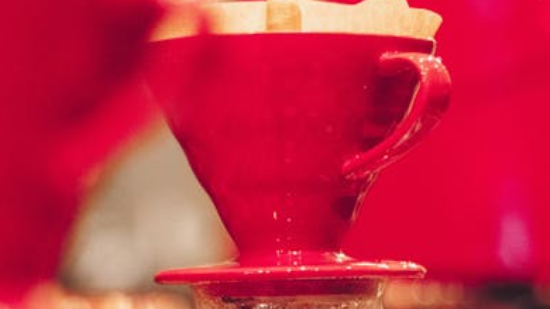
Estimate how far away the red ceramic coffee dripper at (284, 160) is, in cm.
113.2
